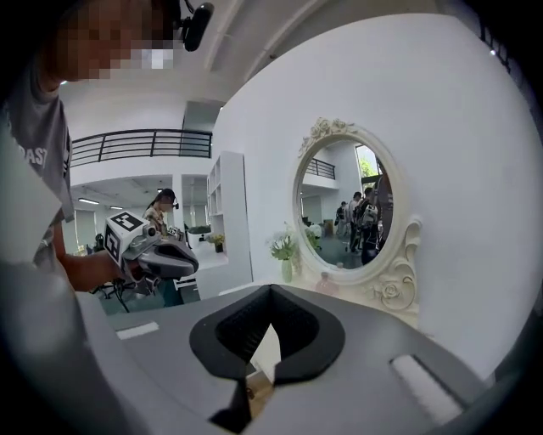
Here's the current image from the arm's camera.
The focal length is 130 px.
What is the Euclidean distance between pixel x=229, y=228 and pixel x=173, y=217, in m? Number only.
2.20
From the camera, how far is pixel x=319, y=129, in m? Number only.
0.48
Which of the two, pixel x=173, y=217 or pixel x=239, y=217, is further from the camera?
pixel x=173, y=217
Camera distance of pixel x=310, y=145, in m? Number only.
0.55
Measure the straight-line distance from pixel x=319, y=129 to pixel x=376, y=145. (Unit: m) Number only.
0.26
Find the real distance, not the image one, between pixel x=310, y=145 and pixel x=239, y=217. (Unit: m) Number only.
0.97
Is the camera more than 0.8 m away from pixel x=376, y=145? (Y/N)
N
